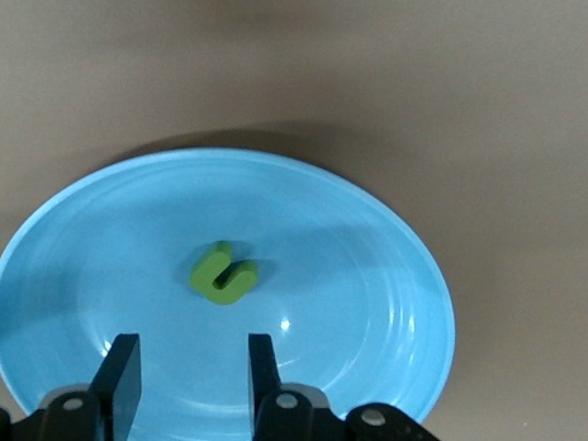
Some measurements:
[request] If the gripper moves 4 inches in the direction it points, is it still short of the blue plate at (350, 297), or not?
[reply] No
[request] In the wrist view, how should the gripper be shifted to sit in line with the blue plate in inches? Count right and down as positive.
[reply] 2.6, -0.1
